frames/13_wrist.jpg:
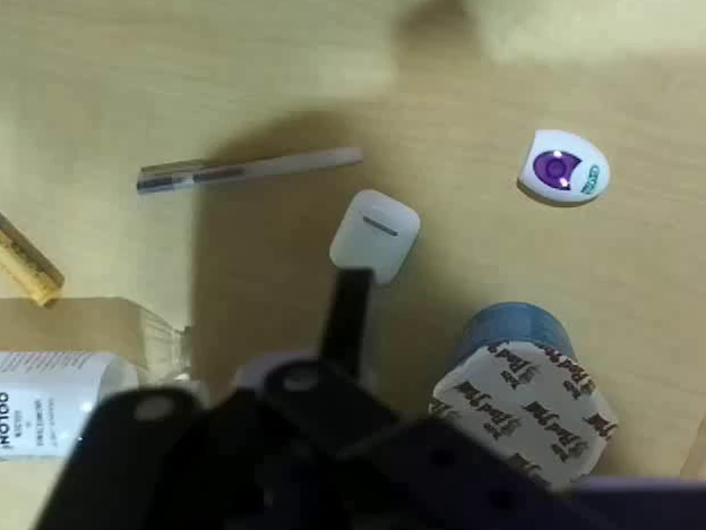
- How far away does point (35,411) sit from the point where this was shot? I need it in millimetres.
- 498 mm
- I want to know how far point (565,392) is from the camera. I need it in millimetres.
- 418 mm
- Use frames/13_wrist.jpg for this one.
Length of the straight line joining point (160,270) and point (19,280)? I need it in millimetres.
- 85 mm
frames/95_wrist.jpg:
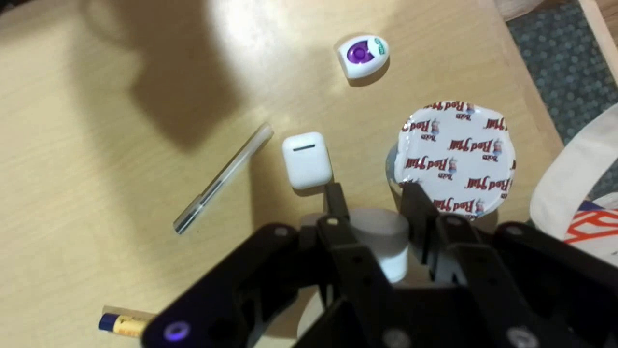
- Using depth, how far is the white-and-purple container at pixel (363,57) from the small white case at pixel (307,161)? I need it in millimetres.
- 115 mm
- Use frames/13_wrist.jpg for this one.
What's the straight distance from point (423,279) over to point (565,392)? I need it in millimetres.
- 129 mm
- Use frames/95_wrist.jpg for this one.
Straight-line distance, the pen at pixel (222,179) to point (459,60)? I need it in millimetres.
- 273 mm
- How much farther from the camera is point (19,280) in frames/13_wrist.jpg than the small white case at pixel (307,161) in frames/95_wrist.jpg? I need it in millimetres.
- 206 mm
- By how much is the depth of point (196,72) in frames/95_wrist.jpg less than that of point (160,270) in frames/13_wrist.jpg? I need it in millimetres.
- 177 mm
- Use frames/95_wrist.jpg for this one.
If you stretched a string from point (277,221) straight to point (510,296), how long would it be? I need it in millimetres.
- 295 mm
